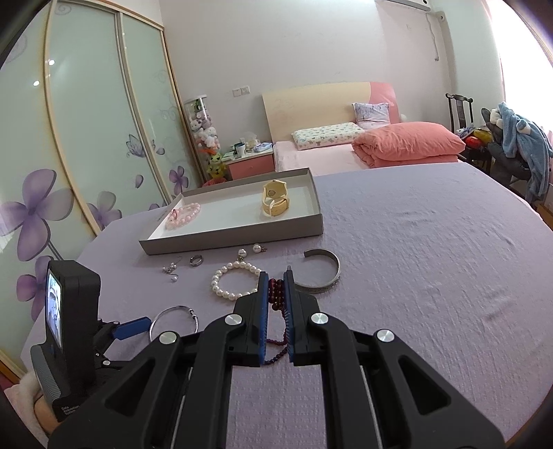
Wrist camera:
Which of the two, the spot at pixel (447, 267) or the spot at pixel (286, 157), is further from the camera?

The spot at pixel (286, 157), it's more distant.

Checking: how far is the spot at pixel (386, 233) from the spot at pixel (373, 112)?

Around 207 centimetres.

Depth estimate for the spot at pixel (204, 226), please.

Somewhere near 39 centimetres.

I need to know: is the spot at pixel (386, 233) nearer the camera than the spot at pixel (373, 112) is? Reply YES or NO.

YES.

